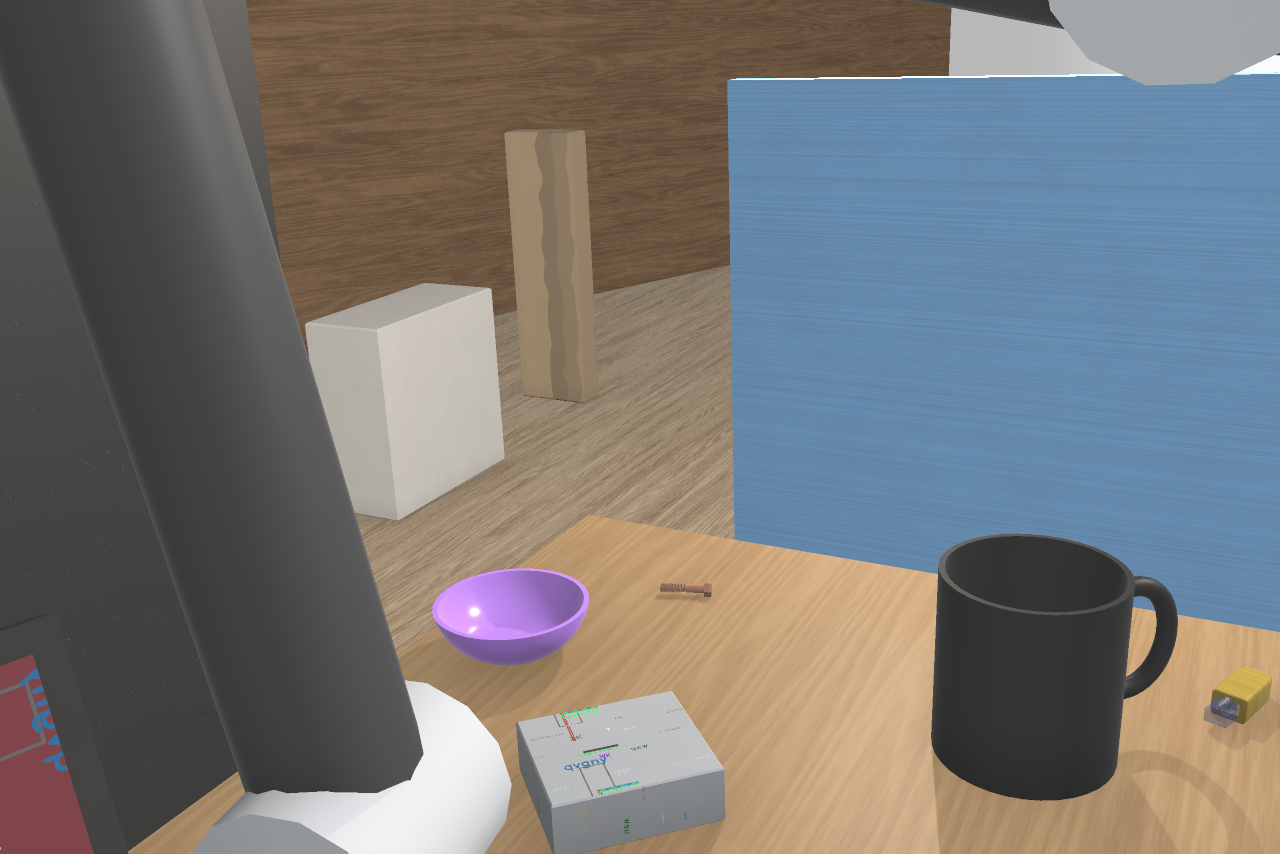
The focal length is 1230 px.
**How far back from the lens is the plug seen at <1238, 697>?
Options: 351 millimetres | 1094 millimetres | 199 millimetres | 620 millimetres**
620 millimetres

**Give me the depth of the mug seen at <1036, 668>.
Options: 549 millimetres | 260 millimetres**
549 millimetres

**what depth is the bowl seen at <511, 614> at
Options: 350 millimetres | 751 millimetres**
751 millimetres

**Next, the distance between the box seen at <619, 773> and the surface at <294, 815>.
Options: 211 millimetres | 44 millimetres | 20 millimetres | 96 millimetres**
211 millimetres

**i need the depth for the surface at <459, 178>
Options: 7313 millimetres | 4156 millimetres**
4156 millimetres

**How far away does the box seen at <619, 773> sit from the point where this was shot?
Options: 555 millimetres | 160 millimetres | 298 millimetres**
555 millimetres

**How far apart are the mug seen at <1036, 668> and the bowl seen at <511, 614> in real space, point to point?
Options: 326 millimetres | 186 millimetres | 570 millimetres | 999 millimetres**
326 millimetres

